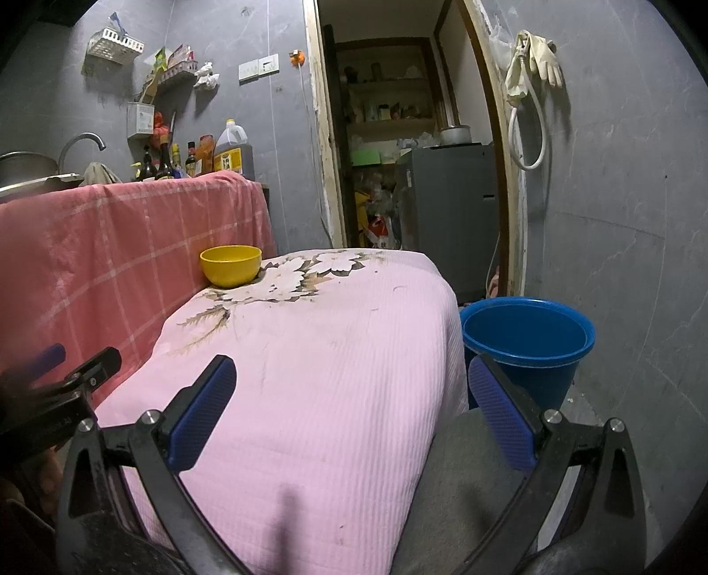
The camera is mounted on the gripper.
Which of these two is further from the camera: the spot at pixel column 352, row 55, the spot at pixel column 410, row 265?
the spot at pixel column 352, row 55
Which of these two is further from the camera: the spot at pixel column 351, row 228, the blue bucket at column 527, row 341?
the spot at pixel column 351, row 228
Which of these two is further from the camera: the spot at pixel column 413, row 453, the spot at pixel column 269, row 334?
the spot at pixel column 269, row 334
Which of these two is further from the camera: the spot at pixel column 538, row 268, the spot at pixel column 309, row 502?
the spot at pixel column 538, row 268
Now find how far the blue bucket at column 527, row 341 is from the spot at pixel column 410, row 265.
33.5 cm
